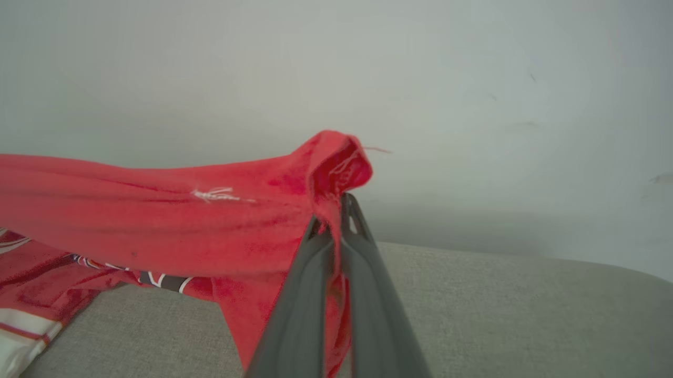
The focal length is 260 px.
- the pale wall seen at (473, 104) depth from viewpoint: 25.5 cm.
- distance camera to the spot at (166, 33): 23.0 cm.
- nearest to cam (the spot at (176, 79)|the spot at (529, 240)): The spot at (176, 79).
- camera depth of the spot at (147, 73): 25.9 cm.
